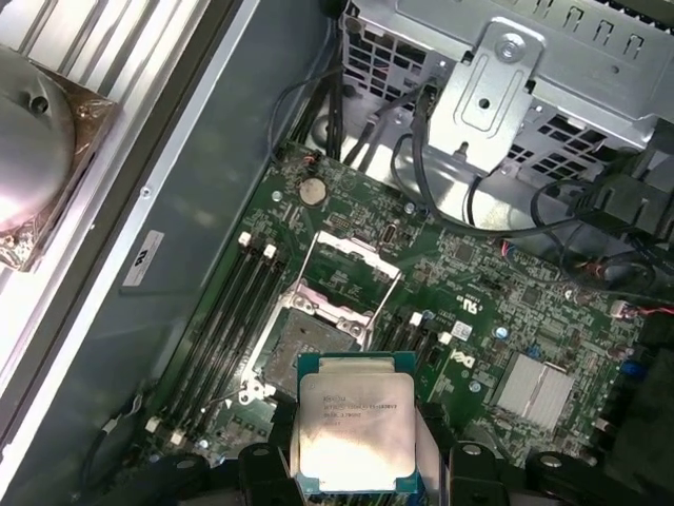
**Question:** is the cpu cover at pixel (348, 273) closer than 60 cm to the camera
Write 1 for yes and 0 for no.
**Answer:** 1

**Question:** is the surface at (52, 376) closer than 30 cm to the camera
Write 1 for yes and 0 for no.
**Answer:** 1

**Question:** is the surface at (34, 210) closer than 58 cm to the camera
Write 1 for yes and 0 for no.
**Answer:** 1

